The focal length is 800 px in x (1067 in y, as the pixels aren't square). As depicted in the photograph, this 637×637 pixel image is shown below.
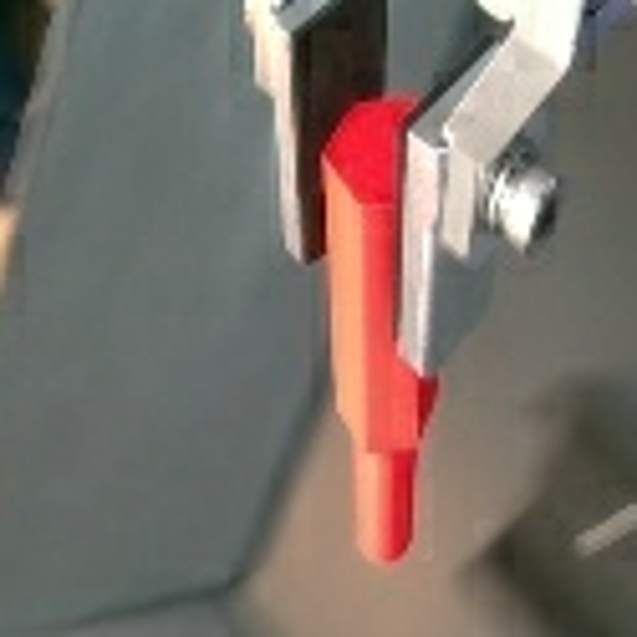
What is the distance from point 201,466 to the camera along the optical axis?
532mm

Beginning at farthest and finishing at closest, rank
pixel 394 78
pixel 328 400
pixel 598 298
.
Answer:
pixel 328 400 → pixel 394 78 → pixel 598 298

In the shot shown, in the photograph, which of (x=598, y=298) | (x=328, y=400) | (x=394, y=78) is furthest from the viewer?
(x=328, y=400)

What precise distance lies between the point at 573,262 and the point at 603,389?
54mm

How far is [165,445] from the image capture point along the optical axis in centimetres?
52.7

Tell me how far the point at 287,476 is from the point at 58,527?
15.8cm

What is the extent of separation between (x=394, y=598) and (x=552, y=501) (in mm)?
115

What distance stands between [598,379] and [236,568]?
27.2 centimetres

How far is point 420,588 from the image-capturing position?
46.3cm

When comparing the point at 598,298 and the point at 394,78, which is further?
the point at 394,78

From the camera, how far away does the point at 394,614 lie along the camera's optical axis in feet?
1.552

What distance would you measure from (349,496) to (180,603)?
0.151m

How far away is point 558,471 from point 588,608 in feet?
0.180

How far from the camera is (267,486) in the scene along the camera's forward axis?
1.761 ft

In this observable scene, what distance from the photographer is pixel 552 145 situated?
43.5 cm

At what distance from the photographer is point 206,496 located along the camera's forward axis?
21.17 inches

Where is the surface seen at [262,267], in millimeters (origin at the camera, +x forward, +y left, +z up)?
(494, 34, 23)

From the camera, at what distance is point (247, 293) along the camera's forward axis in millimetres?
500

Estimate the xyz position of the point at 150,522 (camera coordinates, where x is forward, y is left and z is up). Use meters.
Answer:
(0.542, 0.116, -0.106)

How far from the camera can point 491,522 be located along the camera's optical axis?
0.437 m

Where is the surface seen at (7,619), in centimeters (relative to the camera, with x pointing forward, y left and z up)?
(55.8, 22.2, -16.1)
